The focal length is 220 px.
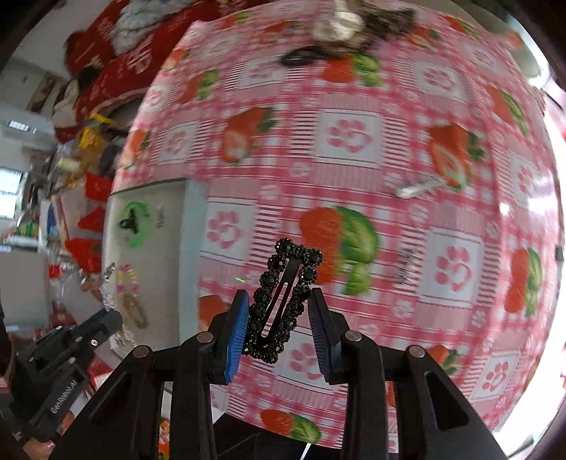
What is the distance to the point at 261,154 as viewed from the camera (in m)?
0.24

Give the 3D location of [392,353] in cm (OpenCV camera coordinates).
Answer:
(4.4, 4.3, 6.6)

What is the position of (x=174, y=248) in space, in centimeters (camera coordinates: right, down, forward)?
(-13.7, 1.0, 27.0)

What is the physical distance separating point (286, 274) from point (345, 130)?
0.18m

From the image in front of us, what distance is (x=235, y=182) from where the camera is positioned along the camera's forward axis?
25.2 centimetres

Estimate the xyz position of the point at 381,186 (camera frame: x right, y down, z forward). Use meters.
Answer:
(0.104, -0.055, 0.196)

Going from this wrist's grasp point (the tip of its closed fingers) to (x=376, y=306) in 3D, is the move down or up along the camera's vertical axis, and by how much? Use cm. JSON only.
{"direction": "down", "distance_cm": 2.7}

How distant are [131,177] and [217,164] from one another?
211mm

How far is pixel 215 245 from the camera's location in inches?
10.01

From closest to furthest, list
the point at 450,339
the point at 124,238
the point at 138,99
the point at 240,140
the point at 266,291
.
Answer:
the point at 266,291, the point at 450,339, the point at 240,140, the point at 124,238, the point at 138,99

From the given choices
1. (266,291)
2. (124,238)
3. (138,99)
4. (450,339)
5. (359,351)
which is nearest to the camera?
(359,351)

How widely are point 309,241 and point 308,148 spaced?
10.3 centimetres

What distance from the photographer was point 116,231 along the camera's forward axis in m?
0.32

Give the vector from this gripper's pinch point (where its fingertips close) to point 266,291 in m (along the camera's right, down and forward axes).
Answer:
(-0.008, -0.007, -0.004)

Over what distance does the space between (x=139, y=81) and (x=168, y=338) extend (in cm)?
159.1

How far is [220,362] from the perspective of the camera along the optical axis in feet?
0.21

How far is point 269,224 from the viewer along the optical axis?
23.3 cm

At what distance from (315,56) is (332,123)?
0.13 metres

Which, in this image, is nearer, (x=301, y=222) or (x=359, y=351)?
(x=359, y=351)

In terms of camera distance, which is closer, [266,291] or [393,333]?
[266,291]

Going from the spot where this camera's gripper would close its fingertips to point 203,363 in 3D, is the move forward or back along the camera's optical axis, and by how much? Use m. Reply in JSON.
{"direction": "back", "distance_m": 0.068}

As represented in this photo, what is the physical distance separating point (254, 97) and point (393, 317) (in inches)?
12.60

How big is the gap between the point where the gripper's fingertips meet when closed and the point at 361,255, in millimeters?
108

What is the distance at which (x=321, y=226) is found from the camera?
214mm

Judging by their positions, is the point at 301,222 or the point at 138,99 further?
the point at 138,99

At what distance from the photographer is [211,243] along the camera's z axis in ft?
0.84

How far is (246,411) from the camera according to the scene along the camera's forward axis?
0.23 metres
